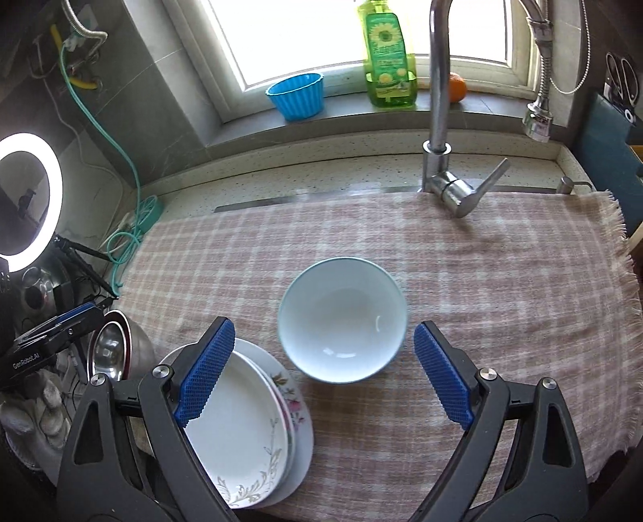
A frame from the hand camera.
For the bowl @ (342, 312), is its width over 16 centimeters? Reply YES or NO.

NO.

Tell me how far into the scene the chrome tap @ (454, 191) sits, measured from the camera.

26.2 centimeters.

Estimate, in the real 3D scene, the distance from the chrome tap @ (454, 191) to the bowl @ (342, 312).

19.4 centimeters.

